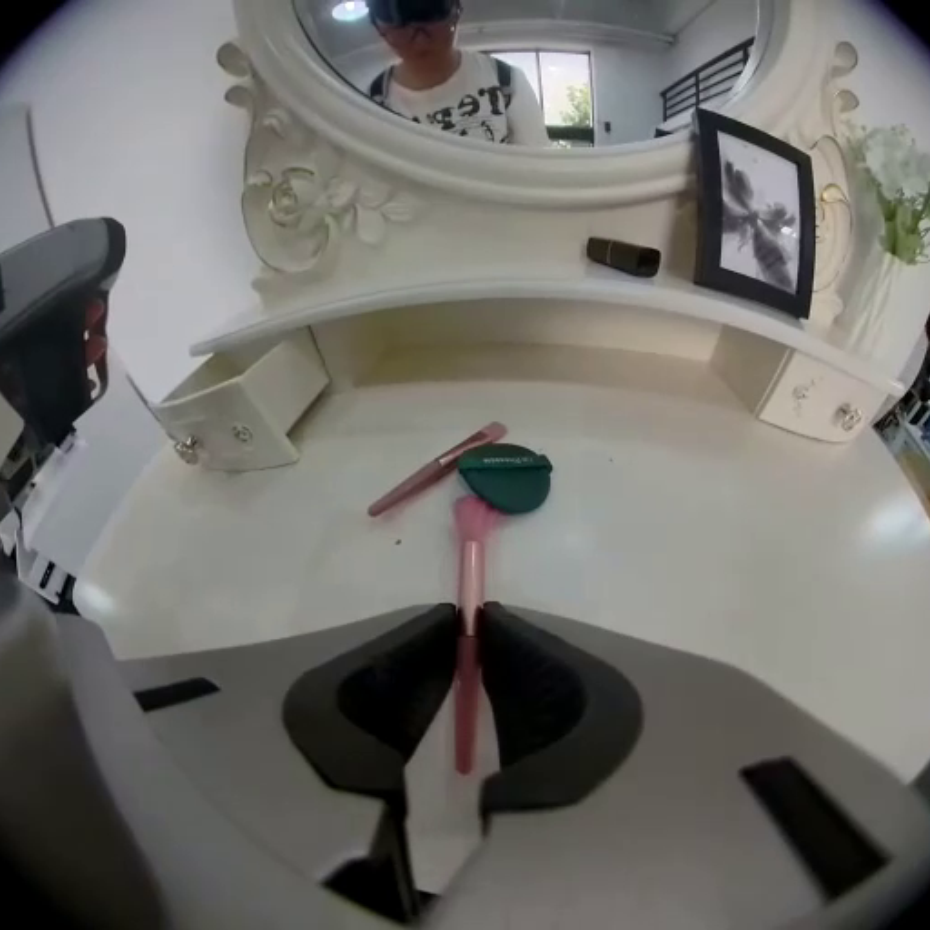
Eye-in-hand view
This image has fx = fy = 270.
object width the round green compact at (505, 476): 4.8 centimeters
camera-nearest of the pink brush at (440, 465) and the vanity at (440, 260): the pink brush
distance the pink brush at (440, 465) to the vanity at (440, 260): 21.5 centimeters
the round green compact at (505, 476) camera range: 15.0 centimeters
